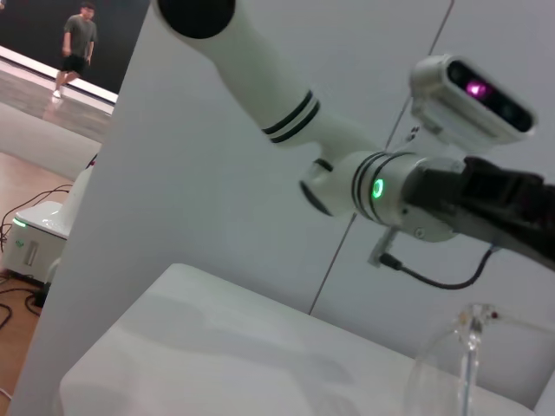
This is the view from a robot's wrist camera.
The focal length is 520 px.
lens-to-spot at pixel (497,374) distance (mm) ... 790
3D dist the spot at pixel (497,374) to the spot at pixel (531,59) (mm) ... 454
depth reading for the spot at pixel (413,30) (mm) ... 695
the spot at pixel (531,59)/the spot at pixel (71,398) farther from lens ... spot at pixel (531,59)
